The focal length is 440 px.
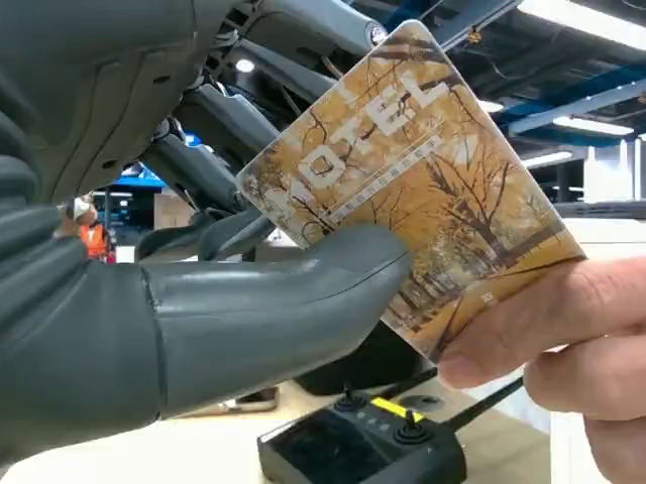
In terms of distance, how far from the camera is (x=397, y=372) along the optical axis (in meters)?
0.616

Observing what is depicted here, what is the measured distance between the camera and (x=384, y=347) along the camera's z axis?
61.7 cm

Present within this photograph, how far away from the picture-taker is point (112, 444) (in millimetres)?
500

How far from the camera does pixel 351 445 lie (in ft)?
1.197

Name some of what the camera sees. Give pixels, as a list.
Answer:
- card (410,182)

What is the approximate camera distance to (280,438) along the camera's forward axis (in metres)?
0.404

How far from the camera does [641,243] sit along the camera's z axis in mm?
248

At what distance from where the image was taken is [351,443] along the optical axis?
367mm
